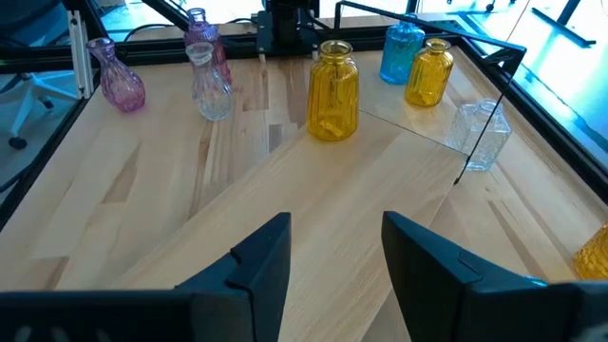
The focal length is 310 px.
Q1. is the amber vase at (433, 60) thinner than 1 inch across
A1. no

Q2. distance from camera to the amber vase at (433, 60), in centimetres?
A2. ~46.5 centimetres

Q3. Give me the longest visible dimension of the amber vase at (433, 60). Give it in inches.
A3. ~4.0 inches

